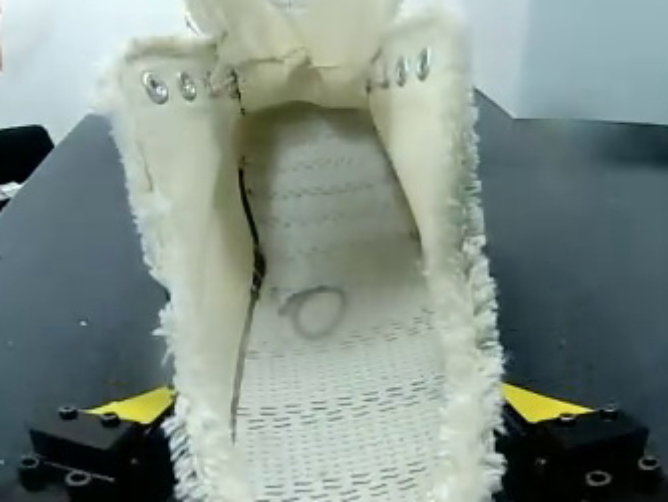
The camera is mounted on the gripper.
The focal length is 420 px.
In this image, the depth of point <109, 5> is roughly 46 inches.
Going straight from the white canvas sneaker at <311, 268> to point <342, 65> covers 3 inches.
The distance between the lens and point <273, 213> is 7 inches.
